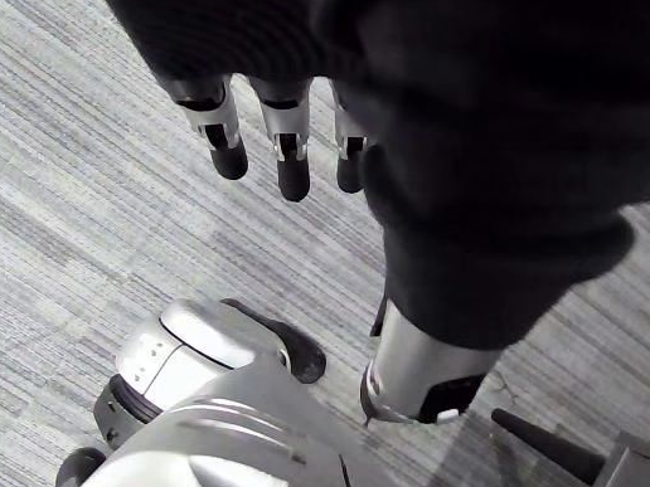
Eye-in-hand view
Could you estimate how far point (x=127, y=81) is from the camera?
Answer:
56.0 centimetres
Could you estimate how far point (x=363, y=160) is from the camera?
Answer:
6.5 centimetres
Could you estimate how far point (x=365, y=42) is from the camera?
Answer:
4.8 centimetres
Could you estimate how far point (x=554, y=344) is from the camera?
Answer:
63.8 centimetres
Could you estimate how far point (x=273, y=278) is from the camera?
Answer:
57.9 centimetres
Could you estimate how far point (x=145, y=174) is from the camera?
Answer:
55.9 centimetres
